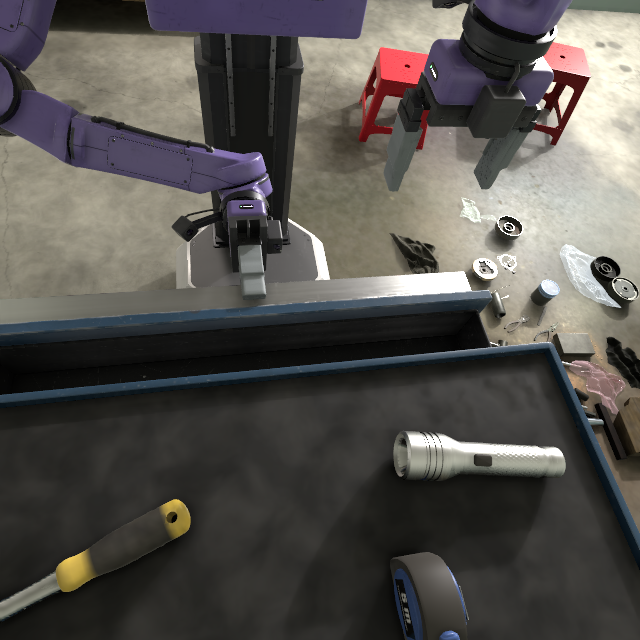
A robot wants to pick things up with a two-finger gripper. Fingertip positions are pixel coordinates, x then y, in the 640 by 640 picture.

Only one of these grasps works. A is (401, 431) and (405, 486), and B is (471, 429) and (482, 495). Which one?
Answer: B

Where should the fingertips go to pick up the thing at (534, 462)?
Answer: [[471, 435], [480, 489]]

